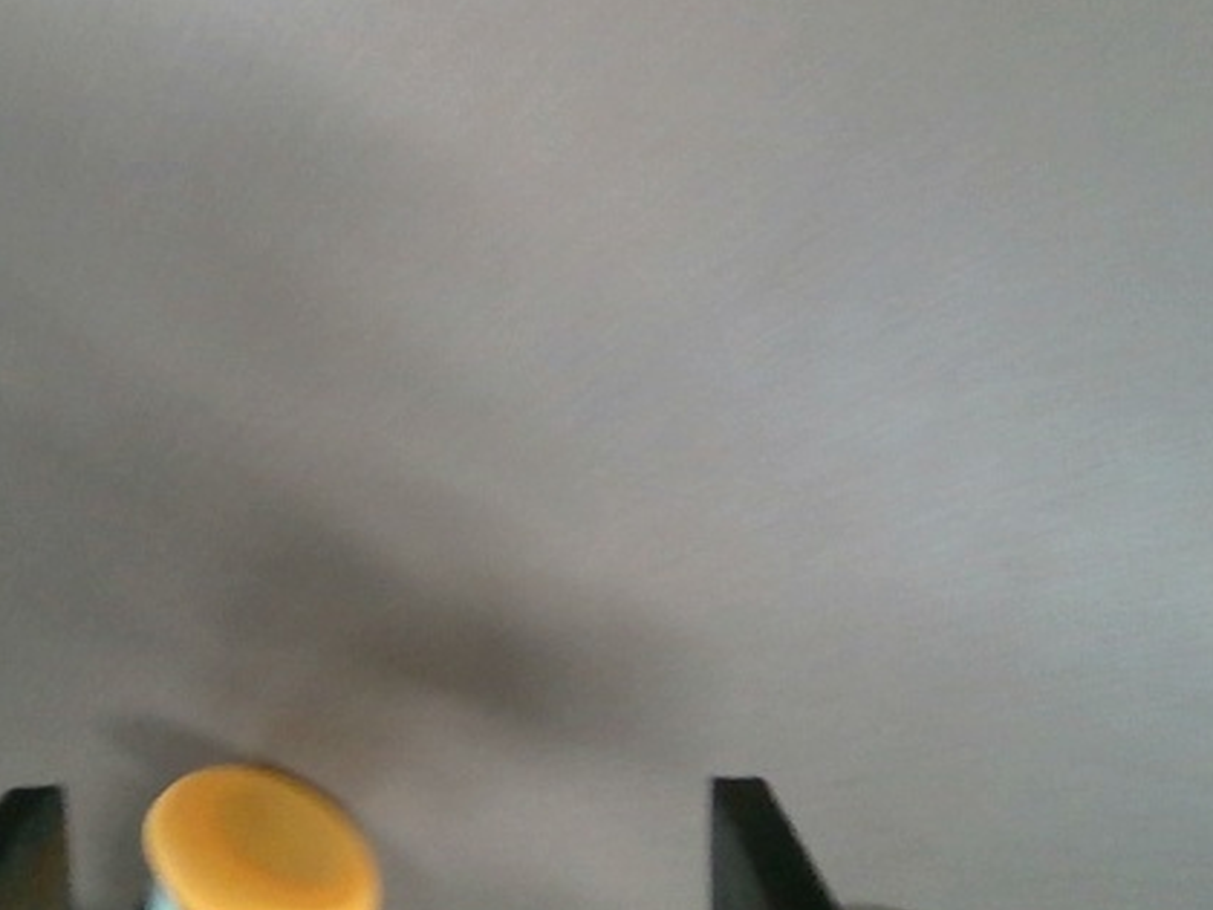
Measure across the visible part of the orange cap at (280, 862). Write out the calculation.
True size: about 3.7 cm
Opposite edges: (148, 862), (374, 862)
Size in pixels = 374 - 148 = 226 px
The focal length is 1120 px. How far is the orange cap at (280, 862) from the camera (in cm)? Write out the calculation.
Depth = focal length * true size / size in pixels = 1120 * 3.7 / 226 = 18.3 cm
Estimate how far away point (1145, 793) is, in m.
0.19
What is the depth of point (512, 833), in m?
0.20
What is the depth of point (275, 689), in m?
0.20
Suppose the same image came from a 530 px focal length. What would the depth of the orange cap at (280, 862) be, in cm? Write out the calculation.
Depth = focal length * true size / size in pixels = 530 * 3.7 / 226 = 8.7 cm
